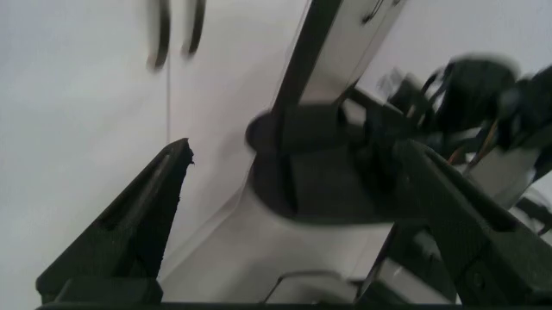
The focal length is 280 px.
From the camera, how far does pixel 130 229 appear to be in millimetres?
78

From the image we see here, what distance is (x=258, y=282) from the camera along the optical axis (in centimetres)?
76.9

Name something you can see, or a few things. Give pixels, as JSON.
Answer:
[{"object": "blurred handles", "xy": [163, 34]}, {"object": "black slippers", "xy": [328, 172]}]

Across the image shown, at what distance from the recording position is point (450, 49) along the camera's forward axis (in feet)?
3.576

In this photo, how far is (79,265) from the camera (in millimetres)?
68

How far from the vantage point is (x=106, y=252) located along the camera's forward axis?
0.071m
